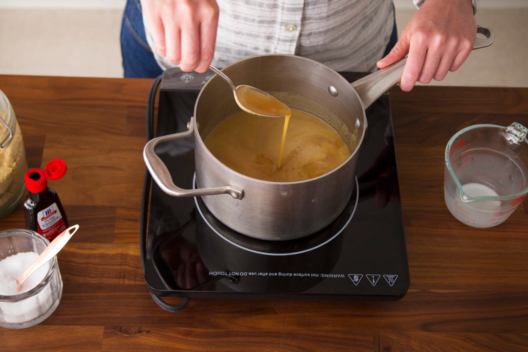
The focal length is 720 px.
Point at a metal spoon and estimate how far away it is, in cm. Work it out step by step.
Pixel: (255, 99)
Edge pixels: (209, 68), (285, 115)
Span in pixels = sqrt((285 - 209)**2 + (115 - 68)**2) = 89 px
Real span ~ 10.4 cm
Distance = focal length * real span / span in pixels = 720 * 10.4 / 89 = 84.1 cm
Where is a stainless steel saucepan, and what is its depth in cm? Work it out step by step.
Pixel: (277, 198)
Edge pixels: (175, 195), (489, 29)
Span in pixels = sqrt((489 - 175)**2 + (195 - 29)**2) = 355 px
Real span ~ 38.7 cm
Distance = focal length * real span / span in pixels = 720 * 38.7 / 355 = 78.5 cm
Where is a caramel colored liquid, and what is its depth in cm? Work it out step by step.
Pixel: (265, 143)
Edge pixels: (204, 141), (349, 151)
Span in pixels = sqrt((349 - 204)**2 + (151 - 141)**2) = 145 px
Real span ~ 17.7 cm
Distance = focal length * real span / span in pixels = 720 * 17.7 / 145 = 87.9 cm
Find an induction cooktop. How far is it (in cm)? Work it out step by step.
Pixel: (264, 263)
Edge pixels: (142, 206), (404, 246)
Span in pixels = sqrt((404 - 142)**2 + (246 - 206)**2) = 265 px
Real span ~ 29.6 cm
Distance = focal length * real span / span in pixels = 720 * 29.6 / 265 = 80.4 cm
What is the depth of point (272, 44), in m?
0.95
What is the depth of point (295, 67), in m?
0.84
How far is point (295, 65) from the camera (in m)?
0.84
